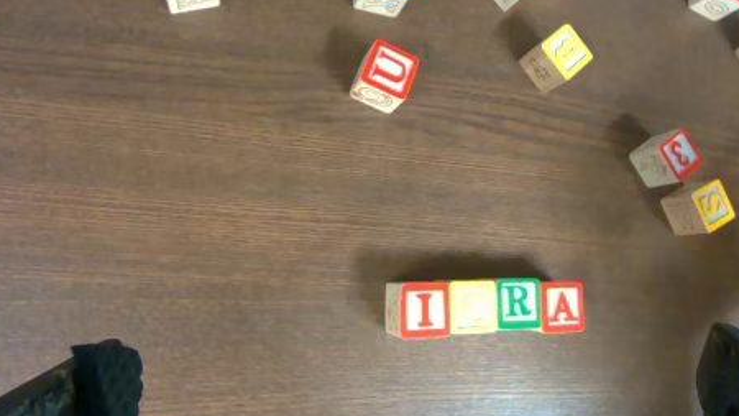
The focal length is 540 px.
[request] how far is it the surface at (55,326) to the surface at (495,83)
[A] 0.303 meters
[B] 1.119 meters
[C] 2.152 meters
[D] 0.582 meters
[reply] [A] 0.303 meters
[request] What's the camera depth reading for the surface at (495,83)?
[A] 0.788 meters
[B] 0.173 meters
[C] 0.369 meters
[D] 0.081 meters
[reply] [C] 0.369 meters
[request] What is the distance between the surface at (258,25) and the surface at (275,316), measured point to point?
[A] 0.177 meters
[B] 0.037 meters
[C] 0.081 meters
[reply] [A] 0.177 meters
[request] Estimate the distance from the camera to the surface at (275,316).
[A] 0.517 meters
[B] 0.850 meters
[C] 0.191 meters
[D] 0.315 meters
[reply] [D] 0.315 meters
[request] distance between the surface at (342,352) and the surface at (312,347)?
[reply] 0.018 meters
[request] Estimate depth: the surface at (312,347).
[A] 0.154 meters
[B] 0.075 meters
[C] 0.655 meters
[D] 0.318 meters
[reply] [D] 0.318 meters
